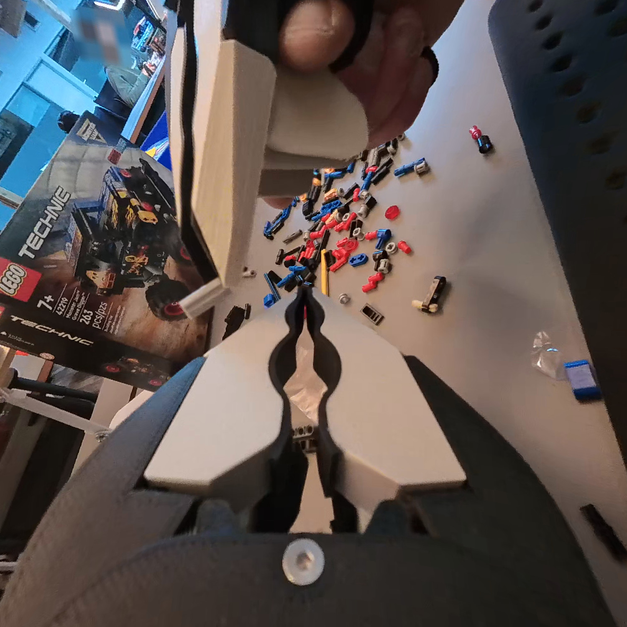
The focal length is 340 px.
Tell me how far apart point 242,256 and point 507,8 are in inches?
10.68

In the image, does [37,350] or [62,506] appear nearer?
[62,506]

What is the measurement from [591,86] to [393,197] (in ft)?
0.403

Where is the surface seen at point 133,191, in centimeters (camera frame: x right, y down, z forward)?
(-20.6, -13.9, 38.4)

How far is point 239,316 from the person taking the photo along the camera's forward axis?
34.4 cm

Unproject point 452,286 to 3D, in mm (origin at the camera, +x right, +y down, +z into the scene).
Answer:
(81, -16, 202)

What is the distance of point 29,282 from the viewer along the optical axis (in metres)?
0.266

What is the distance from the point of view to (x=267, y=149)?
10.7cm

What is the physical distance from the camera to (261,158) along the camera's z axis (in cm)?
10.0

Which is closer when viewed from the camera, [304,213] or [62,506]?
[62,506]

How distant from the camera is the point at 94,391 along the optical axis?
2.777 metres

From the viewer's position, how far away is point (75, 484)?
0.201 ft

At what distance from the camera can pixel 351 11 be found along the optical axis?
99 mm

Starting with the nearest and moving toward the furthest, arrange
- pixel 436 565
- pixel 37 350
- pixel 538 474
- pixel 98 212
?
pixel 436 565, pixel 538 474, pixel 37 350, pixel 98 212

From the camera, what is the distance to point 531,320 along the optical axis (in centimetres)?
16.5

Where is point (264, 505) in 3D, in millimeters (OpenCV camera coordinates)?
(-34, 129, 220)

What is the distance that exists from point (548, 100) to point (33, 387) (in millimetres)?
1577

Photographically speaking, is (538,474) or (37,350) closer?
(538,474)

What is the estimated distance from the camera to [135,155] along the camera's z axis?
412 millimetres

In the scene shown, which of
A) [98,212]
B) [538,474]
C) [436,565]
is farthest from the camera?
[98,212]

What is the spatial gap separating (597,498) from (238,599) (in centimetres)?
14.4

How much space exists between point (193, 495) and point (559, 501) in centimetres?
14.4

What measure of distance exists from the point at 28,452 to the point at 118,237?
4.037 feet
